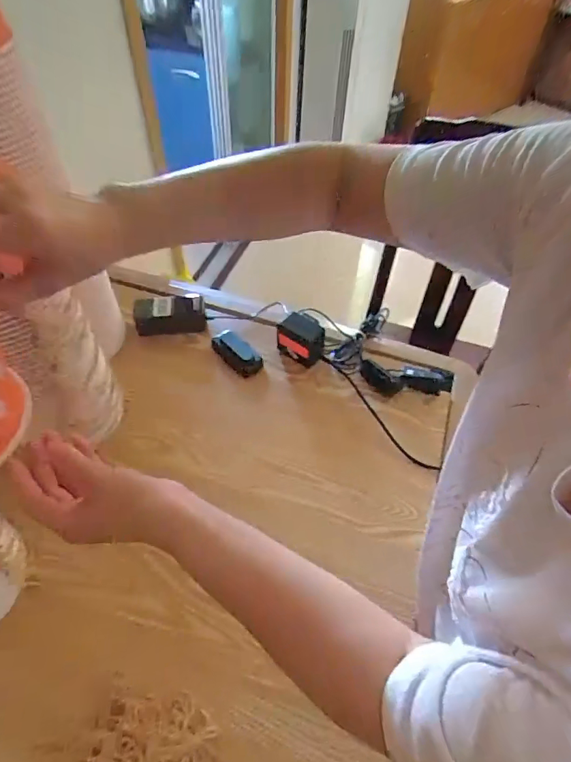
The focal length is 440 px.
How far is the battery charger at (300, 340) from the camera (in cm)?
79.5
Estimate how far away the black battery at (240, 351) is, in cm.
80.7
